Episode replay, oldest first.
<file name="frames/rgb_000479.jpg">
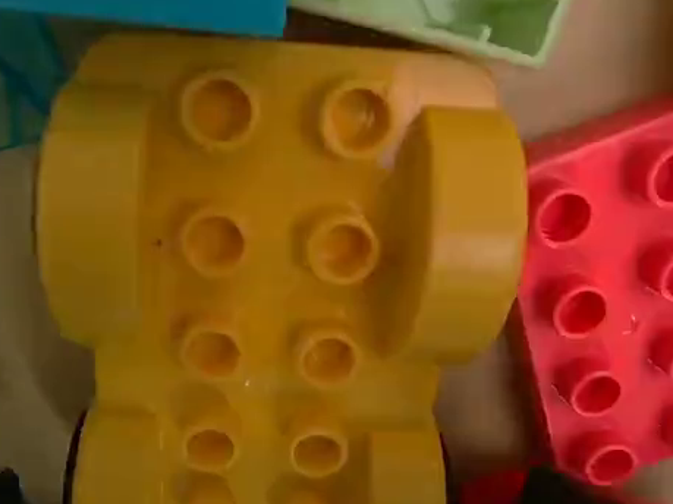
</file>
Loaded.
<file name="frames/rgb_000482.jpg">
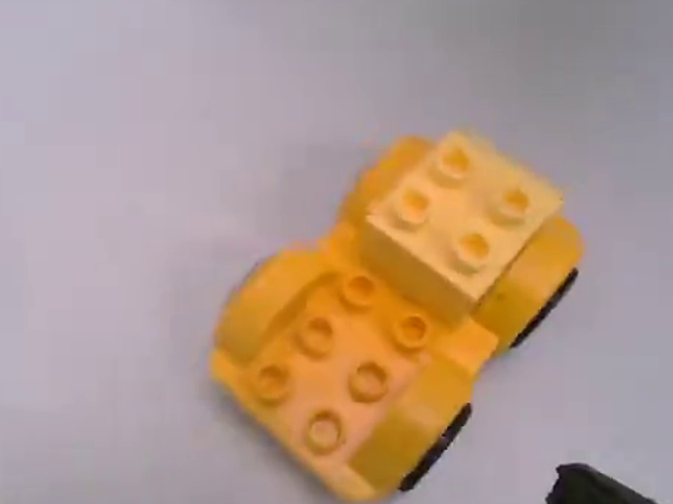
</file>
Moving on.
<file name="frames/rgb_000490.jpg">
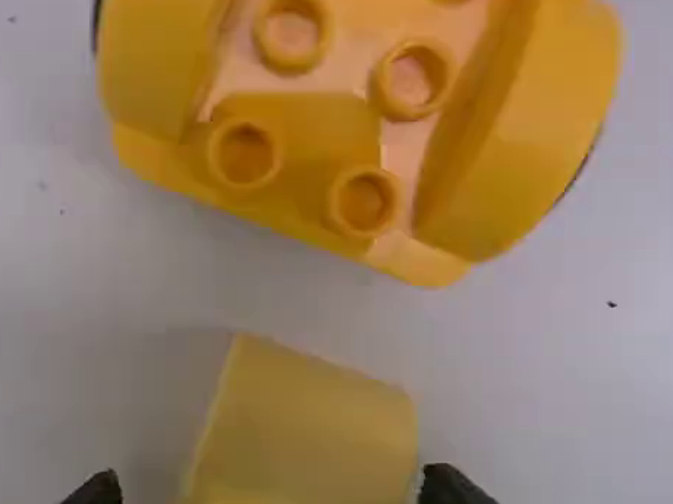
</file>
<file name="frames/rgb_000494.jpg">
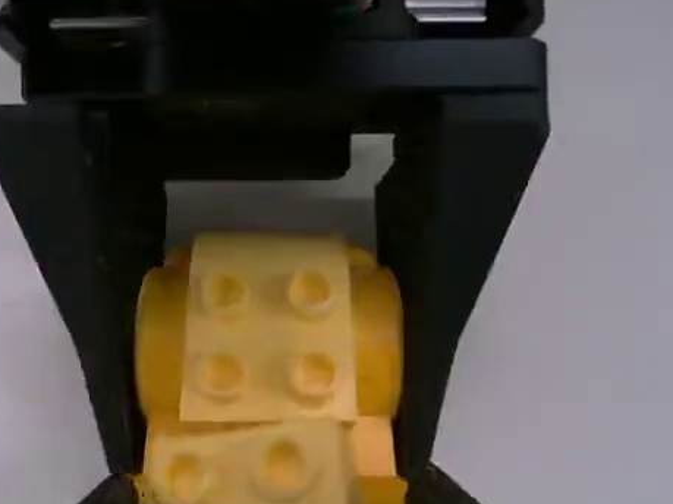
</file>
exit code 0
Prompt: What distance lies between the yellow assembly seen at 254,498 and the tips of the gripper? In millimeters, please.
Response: 9

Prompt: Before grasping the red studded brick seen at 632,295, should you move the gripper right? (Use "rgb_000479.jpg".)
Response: yes

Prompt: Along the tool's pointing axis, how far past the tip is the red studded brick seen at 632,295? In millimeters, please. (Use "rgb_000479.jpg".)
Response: 12

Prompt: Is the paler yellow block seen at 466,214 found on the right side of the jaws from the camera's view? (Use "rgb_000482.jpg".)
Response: yes

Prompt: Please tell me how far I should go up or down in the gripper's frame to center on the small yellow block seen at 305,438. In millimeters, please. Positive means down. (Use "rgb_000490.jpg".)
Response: -15

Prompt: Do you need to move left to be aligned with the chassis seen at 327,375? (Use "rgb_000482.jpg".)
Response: no

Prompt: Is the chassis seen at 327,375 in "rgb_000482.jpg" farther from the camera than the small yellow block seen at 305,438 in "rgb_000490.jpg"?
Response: yes

